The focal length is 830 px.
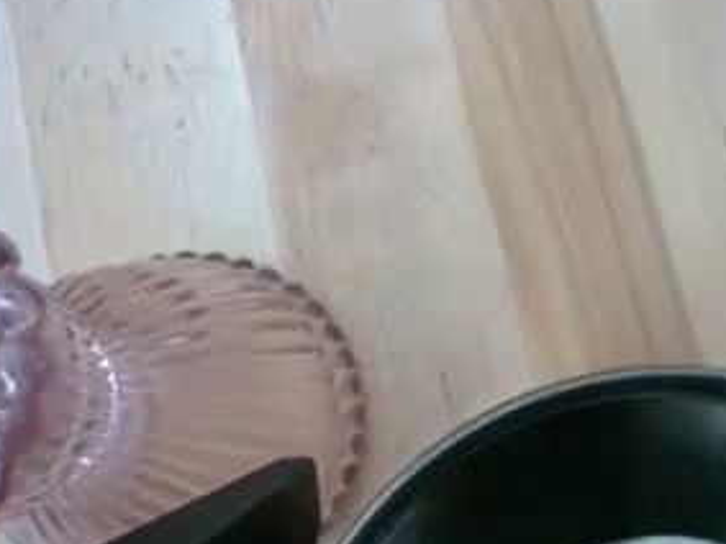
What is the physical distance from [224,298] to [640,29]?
10.3 cm

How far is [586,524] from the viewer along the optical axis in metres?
0.076

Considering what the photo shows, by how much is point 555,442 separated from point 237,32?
13.7 centimetres

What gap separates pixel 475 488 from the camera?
0.078 metres

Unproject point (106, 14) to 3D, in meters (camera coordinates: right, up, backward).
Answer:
(-0.052, 0.053, -0.195)

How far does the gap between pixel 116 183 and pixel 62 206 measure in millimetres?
12

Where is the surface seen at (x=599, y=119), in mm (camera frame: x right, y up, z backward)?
(50, 32, -172)

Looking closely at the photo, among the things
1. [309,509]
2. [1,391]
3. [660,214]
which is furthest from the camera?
[660,214]

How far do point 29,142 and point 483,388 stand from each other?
106mm

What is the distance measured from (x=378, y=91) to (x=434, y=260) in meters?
0.038

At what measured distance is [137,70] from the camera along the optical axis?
0.626 feet

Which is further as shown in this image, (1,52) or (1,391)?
(1,52)

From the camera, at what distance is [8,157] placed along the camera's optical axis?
0.190 meters

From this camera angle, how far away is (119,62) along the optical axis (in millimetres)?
192

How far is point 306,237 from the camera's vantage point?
17.6 centimetres

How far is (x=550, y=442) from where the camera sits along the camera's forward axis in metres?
0.077

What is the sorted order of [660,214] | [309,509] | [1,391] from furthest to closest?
[660,214]
[309,509]
[1,391]

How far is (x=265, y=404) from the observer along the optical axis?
6.32 inches

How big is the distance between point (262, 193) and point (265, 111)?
18 millimetres

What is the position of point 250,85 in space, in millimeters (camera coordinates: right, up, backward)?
(-22, 38, -186)

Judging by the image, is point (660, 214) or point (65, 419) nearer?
point (65, 419)

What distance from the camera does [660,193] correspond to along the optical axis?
0.546ft
